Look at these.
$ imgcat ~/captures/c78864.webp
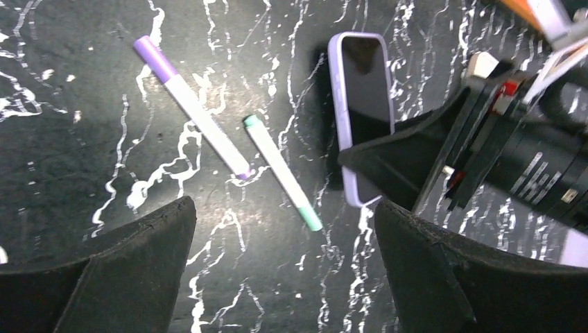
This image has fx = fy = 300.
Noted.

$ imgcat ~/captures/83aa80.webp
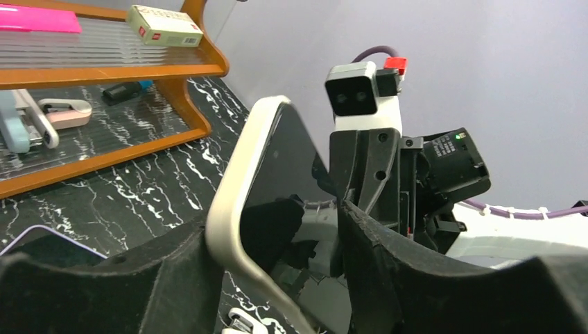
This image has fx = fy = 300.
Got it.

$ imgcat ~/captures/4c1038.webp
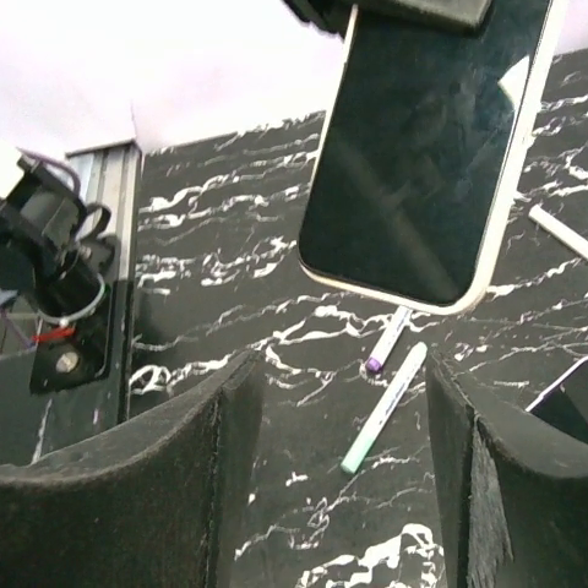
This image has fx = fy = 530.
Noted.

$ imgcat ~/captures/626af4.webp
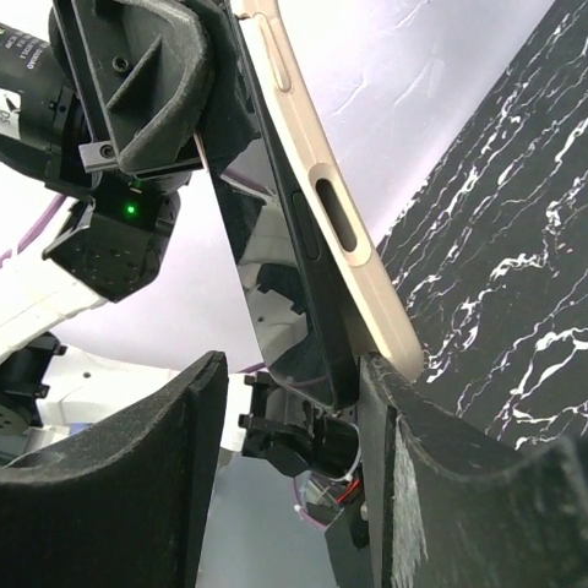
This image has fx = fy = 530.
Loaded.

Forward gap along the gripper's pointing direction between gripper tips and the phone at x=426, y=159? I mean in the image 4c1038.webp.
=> 69 millimeters
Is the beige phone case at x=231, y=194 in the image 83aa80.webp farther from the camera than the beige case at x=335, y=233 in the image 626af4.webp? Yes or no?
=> No
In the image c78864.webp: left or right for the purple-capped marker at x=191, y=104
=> Left
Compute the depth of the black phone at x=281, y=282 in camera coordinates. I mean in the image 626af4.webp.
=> 148 millimeters
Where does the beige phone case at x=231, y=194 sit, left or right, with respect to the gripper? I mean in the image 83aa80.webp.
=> Left
